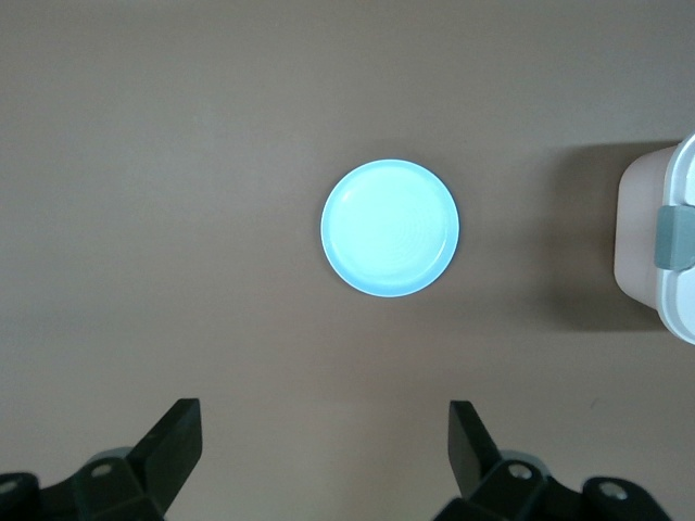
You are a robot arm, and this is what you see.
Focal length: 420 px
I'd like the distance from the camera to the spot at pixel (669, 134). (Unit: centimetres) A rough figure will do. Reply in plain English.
The distance from the camera to the spot at pixel (669, 134) is 55 cm.
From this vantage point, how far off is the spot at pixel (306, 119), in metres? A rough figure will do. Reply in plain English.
The spot at pixel (306, 119) appears at a camera distance of 0.57 m.
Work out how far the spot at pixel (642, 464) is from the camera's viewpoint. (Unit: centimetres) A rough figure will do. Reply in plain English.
The distance between the lens and the spot at pixel (642, 464) is 62 cm.
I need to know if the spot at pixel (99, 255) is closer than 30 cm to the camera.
No.
